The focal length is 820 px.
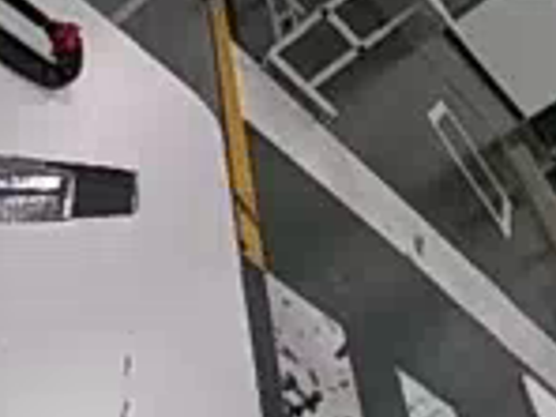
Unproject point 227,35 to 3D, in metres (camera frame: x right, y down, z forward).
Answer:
(-0.218, -0.718, 3.369)

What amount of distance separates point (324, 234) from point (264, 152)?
382 mm

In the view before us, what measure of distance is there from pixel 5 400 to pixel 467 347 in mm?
3490

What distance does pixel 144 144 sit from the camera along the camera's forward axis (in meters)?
0.702

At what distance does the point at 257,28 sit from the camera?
374.6 cm

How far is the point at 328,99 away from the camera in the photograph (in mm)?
4223

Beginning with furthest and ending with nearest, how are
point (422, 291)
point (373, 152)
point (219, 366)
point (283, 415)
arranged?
point (373, 152) > point (422, 291) > point (283, 415) > point (219, 366)

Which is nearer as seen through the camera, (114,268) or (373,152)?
(114,268)

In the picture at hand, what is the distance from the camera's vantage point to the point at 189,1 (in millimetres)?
3354

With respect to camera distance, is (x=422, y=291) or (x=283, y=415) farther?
(x=422, y=291)

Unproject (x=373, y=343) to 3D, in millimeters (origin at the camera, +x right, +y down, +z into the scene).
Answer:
(318, 466, 2910)

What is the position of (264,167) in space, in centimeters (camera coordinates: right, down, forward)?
(-5.8, -15.2, 300.4)

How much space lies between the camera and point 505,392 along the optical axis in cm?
384.9

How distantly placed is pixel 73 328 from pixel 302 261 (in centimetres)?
231.6

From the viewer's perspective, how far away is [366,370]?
272.3 centimetres

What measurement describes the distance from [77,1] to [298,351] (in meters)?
1.779

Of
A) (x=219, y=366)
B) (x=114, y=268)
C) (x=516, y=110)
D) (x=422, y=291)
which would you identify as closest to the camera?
(x=114, y=268)

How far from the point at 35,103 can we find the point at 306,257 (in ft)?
7.480

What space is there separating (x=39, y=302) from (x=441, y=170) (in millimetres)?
5105

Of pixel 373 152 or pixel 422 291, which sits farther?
pixel 373 152

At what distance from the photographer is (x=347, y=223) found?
3395 millimetres

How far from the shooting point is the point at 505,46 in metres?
7.748

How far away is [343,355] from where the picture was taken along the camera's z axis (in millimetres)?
2642
